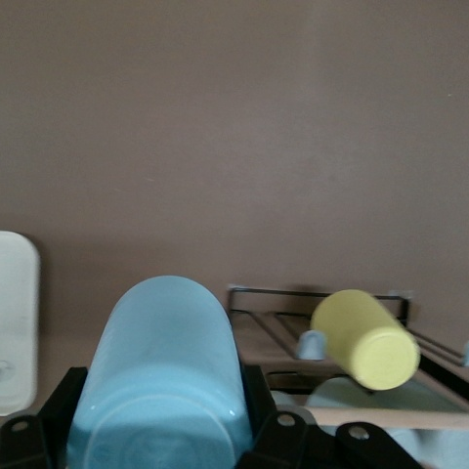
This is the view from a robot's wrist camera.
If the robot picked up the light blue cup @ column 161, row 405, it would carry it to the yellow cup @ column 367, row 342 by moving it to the right in the frame.
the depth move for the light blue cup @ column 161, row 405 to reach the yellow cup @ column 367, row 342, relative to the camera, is farther
